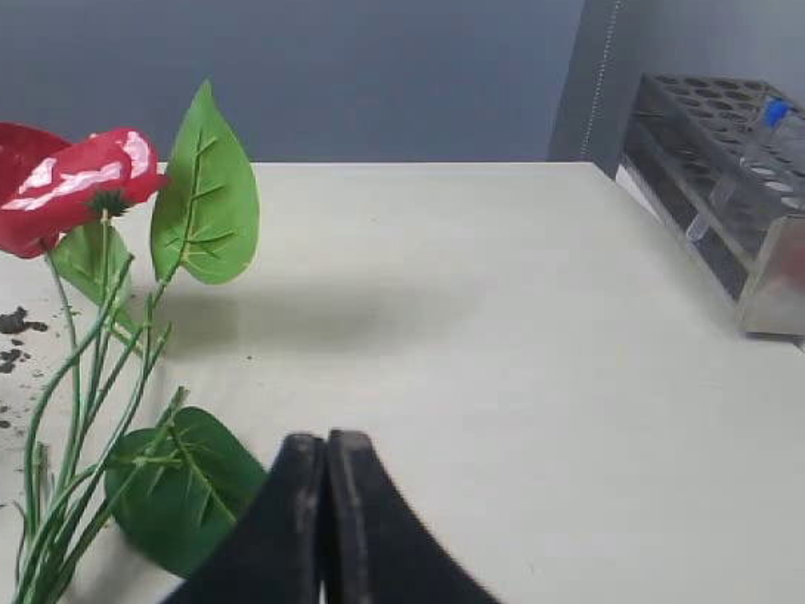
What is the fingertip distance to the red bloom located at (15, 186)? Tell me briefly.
approx 14.4 inches
